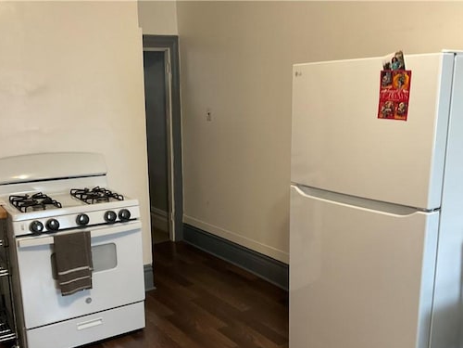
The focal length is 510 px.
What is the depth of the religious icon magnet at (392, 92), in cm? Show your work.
Edge pixels: (396, 70), (392, 120)
Actual span ≈ 18.7 cm
Span in pixels = √((396 − 392)² + (120 − 70)²) = 50 px
Distance from the camera = focal length × actual span / span in pixels = 510 × 18.7 / 50 = 190.7 cm
